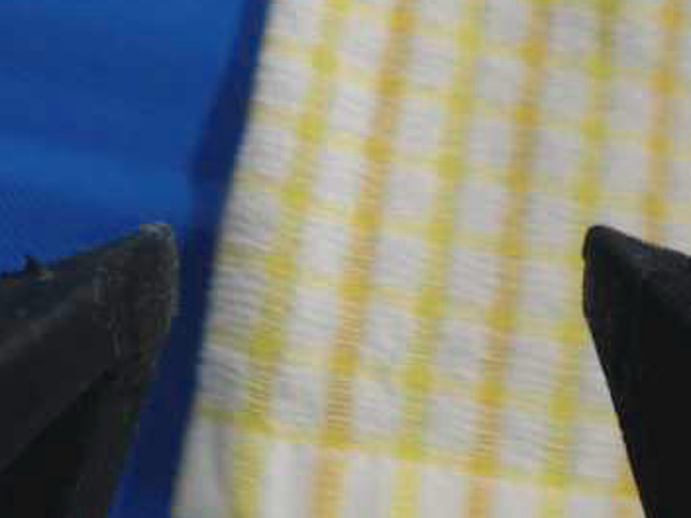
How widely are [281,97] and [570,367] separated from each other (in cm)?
7.2

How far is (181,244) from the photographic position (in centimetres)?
22.5

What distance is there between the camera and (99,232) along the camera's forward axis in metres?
0.222

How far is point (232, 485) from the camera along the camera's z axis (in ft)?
0.669

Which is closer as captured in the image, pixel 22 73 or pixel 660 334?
pixel 660 334

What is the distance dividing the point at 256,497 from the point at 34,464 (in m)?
0.071

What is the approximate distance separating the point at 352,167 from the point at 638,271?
0.095 m

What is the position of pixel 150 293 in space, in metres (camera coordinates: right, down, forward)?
(-0.024, 0.004, 0.153)

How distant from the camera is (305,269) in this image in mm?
218

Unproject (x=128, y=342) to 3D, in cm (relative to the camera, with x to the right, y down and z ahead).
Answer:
(-2.5, 1.0, 14.6)

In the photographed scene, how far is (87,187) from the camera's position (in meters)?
0.225

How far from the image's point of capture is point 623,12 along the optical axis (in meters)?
0.250

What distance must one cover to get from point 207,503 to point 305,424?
0.067ft

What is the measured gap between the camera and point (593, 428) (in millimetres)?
222

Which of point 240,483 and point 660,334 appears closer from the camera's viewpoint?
point 660,334

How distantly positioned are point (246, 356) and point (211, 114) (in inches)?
1.95

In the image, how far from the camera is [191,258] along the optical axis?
0.737 ft

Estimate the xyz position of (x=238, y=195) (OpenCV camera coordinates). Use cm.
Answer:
(-1.9, -1.1, 22.0)

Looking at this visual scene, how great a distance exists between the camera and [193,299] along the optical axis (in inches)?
8.82

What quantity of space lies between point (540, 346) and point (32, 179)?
0.315 feet

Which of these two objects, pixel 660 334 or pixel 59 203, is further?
pixel 59 203
